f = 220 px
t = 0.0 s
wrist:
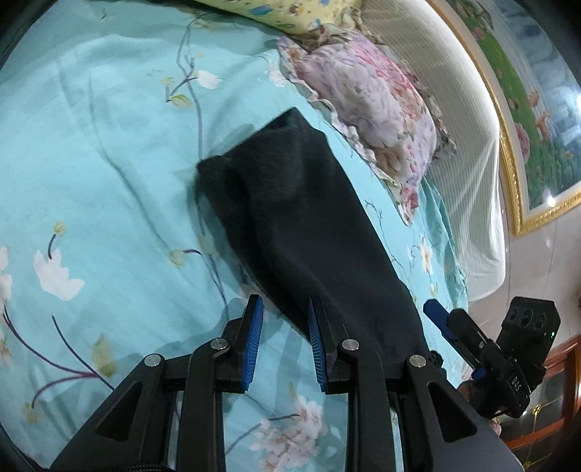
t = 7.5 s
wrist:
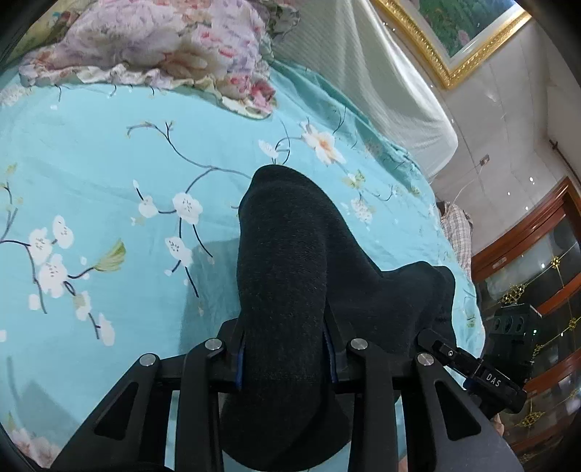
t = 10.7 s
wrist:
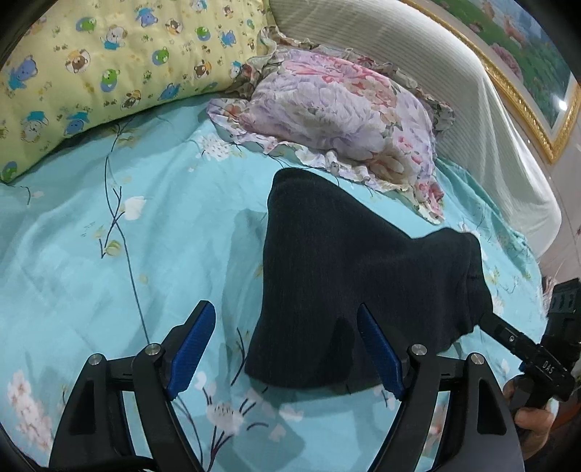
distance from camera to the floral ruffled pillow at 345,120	0.303 metres
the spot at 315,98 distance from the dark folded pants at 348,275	0.291 metres
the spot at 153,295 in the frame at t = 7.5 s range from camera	0.127 metres
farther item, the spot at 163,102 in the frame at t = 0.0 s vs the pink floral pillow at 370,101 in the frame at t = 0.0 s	the pink floral pillow at 370,101 in the frame at t = 0.0 s
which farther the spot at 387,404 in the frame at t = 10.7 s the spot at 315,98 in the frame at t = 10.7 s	the spot at 315,98 in the frame at t = 10.7 s
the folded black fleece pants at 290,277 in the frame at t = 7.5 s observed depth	0.095 metres
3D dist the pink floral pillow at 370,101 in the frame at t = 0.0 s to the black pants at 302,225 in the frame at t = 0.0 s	0.325 metres
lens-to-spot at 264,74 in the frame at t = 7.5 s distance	0.338 metres
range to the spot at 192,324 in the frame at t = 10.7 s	0.087 metres
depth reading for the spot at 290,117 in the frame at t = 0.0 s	0.148 metres
